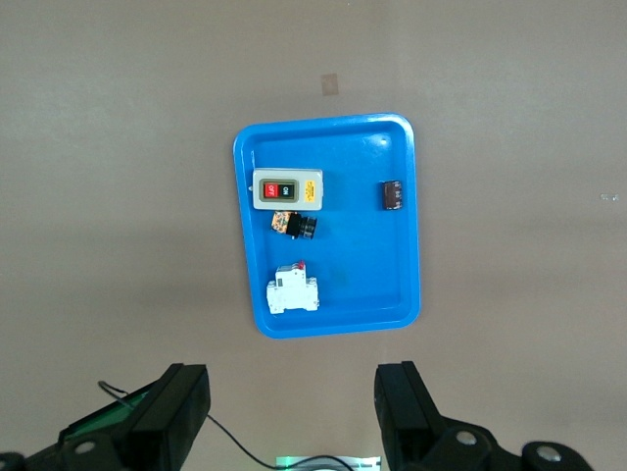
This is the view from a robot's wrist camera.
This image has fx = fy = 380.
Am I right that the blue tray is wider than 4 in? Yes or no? Yes
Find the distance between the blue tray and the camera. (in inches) 24.1 in
